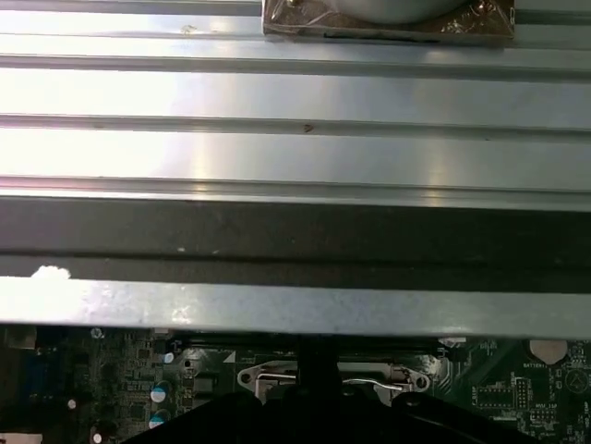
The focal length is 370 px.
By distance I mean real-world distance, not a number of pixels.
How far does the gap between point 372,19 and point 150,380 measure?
0.25m

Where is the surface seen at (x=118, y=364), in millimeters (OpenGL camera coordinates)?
(-95, -75, -197)

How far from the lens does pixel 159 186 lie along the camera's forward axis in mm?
230

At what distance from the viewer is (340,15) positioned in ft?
0.75

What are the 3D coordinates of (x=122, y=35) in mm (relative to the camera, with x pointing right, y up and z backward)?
(-113, 125, -239)

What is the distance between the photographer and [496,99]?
0.770 ft

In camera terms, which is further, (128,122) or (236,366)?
(128,122)

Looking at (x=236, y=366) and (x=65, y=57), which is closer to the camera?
(x=236, y=366)

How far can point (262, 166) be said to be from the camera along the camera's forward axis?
9.15 inches

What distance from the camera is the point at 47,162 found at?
0.23 metres

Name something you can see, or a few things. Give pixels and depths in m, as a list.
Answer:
- silver lever [369, 380]: 0.193 m

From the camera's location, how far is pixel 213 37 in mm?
238

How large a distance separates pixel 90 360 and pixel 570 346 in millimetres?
260

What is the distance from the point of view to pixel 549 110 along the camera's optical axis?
0.766 feet

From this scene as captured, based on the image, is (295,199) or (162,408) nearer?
(162,408)

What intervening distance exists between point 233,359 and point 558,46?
0.926 feet

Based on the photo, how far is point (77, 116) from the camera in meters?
0.23

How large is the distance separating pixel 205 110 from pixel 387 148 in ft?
0.39
